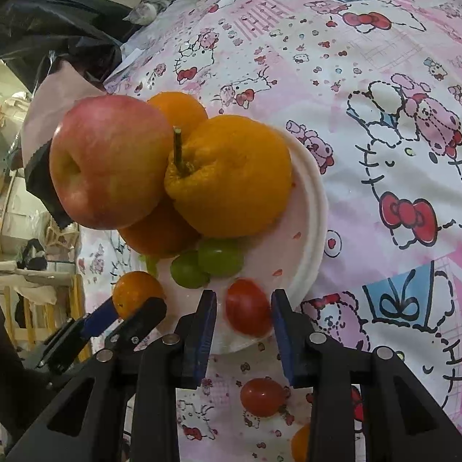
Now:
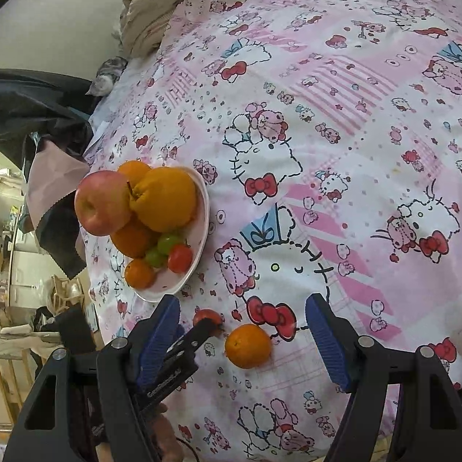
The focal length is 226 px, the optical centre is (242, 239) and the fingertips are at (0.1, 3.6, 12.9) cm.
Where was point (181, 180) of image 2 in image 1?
[276, 154]
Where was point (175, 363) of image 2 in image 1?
out of view
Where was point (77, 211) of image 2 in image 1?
[53, 173]
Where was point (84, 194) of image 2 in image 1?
[66, 142]
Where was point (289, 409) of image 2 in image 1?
out of view
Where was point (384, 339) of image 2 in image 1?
out of view
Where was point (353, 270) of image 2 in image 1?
out of view
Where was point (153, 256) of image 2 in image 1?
[184, 270]
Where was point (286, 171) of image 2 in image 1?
[455, 215]
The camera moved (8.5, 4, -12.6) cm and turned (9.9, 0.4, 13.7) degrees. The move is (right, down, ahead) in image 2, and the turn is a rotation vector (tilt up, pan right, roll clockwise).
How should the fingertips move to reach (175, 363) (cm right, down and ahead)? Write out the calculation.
Same point in image 1: out of view, so can't triangulate
Estimated depth ≈ 15.4 cm
Right of the camera ≈ -5.3 cm
Down from the camera ≈ 9.8 cm
Offset = (right, down, depth) − fingertips = (-5.3, 9.8, 15.4) − (0.1, 3.6, 12.9) = (-5.4, 6.2, 2.5) cm
Between the fingers? no
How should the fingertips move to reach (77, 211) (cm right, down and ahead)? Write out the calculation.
Same point in image 1: (53, 173)
Lens distortion: too large to triangulate
Estimated depth ≈ 22.2 cm
Right of the camera ≈ -20.2 cm
Down from the camera ≈ -3.5 cm
Offset = (right, down, depth) − fingertips = (-20.2, -3.5, 22.2) − (0.1, 3.6, 12.9) = (-20.3, -7.1, 9.3) cm
Between the fingers? no
